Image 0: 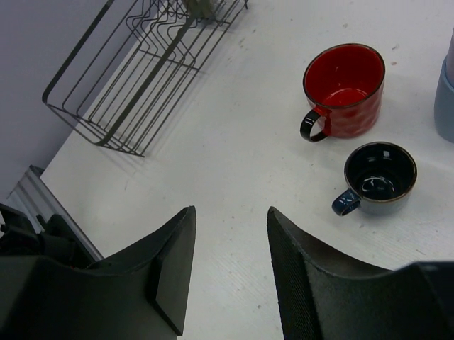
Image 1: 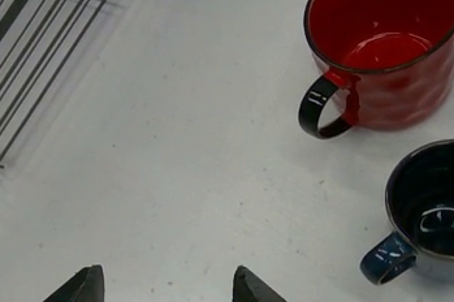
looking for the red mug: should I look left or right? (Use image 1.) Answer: Right.
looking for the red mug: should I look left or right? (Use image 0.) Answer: Right.
